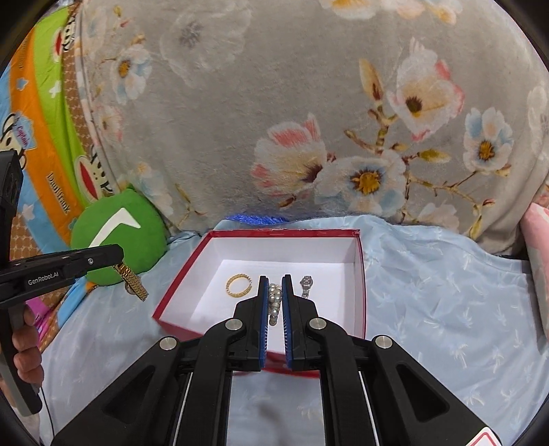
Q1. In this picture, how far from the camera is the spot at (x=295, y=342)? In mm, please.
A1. I'd estimate 72 mm.

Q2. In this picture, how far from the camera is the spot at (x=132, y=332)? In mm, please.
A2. I'd estimate 355 mm.

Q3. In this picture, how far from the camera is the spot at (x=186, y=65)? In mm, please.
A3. I'd estimate 310 mm.

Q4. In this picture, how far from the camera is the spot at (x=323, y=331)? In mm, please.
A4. I'd estimate 74 mm.

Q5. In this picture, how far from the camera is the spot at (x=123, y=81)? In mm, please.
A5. I'd estimate 334 mm.

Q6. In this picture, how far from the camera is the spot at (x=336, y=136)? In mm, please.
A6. I'd estimate 370 mm.

